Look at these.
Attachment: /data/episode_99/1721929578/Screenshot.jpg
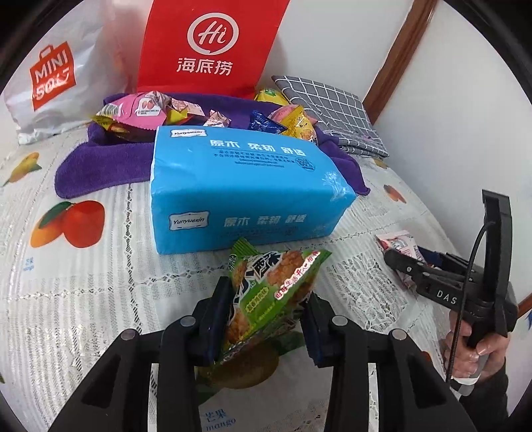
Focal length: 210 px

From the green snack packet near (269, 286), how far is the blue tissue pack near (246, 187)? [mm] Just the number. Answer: 59
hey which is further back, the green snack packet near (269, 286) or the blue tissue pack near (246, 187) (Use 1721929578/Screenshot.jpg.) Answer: blue tissue pack
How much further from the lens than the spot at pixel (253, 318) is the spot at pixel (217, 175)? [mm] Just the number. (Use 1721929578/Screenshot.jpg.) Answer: 32
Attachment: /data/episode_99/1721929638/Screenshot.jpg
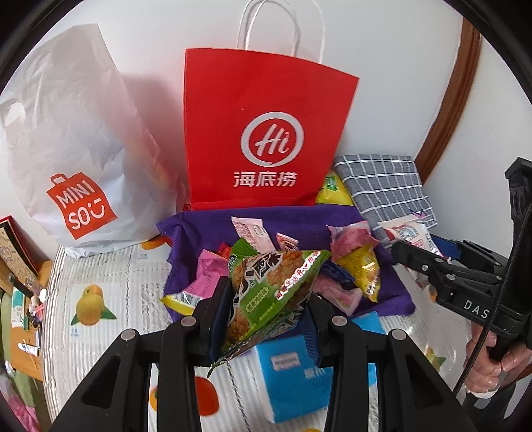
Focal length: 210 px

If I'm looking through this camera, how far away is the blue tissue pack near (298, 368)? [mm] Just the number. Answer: 157
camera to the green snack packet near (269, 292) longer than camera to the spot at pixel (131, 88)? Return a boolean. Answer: False
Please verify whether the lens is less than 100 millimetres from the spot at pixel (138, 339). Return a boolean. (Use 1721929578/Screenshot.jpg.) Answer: True
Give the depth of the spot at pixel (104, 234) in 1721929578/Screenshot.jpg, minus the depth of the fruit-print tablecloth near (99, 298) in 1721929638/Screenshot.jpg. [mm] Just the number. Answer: -90
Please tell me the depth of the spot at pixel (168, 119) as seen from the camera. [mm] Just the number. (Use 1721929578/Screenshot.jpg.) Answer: 179
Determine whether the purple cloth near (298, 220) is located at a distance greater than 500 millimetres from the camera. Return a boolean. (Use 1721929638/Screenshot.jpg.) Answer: False
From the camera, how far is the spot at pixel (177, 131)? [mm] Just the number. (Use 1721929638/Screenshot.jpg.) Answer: 293
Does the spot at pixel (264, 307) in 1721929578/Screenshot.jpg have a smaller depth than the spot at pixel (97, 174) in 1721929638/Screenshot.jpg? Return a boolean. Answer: True
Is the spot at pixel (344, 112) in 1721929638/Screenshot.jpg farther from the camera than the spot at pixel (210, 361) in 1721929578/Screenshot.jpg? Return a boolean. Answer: True
